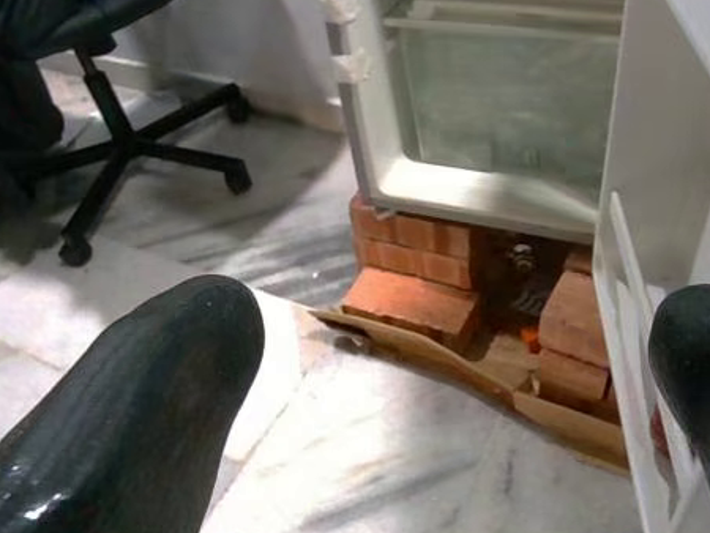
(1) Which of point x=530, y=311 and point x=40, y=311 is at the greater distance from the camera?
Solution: point x=40, y=311
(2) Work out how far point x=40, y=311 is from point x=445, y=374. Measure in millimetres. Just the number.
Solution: 777
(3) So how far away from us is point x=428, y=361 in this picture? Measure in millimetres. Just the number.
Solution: 979
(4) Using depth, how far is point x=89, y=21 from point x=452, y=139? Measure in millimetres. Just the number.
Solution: 615
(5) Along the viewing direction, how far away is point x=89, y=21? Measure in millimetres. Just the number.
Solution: 1060
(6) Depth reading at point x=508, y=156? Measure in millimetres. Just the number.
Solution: 886
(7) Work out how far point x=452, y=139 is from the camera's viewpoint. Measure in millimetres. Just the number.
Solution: 914
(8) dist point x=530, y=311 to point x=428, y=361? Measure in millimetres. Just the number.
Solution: 191
